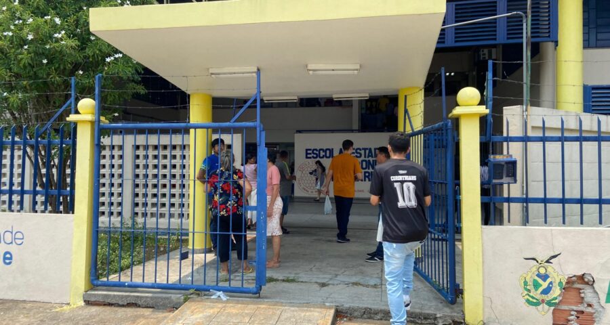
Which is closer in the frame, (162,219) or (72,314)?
(72,314)

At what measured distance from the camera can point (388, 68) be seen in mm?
5184

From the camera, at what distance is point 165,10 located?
4.06m

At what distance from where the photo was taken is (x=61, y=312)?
4.21 m

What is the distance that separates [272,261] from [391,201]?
2530mm

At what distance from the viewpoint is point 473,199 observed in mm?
3770

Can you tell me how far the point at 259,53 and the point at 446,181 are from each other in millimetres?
2547

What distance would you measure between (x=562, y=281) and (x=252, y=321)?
9.30 feet

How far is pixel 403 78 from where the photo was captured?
18.5 feet

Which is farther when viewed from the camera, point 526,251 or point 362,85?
point 362,85

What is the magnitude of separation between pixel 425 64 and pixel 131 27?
11.2 ft

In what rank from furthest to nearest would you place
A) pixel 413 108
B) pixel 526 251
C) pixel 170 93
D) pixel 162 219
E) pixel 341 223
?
pixel 170 93, pixel 162 219, pixel 341 223, pixel 413 108, pixel 526 251

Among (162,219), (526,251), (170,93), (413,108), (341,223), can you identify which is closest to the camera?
(526,251)

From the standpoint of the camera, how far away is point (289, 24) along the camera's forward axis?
156 inches

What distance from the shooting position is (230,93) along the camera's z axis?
6.58m

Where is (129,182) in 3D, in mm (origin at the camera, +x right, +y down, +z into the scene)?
(-3734, 424, 8508)

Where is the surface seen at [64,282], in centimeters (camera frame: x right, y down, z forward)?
(-267, 133, 445)

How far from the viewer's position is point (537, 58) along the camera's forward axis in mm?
9719

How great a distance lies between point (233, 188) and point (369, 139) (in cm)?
986

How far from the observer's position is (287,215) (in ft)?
34.4

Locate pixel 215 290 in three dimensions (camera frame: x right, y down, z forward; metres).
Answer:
(-0.95, 1.37, 4.27)

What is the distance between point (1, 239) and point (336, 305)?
3.88m

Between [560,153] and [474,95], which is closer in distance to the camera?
[474,95]
